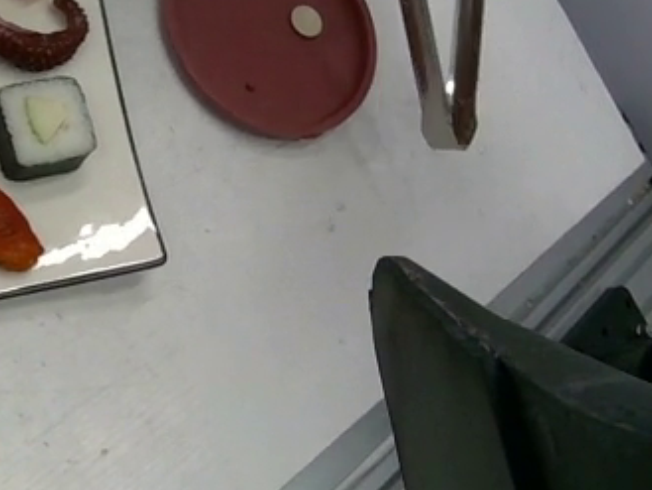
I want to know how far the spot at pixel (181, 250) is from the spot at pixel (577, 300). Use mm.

Roughly 325mm.

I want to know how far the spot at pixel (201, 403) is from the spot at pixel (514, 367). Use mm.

Roughly 317mm.

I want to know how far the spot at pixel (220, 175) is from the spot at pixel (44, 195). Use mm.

Roughly 107mm.

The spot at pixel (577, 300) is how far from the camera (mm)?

Its depth is about 604mm.

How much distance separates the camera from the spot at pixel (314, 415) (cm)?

It's roughly 44cm from the lens.

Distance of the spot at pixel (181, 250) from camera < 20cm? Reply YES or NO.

NO

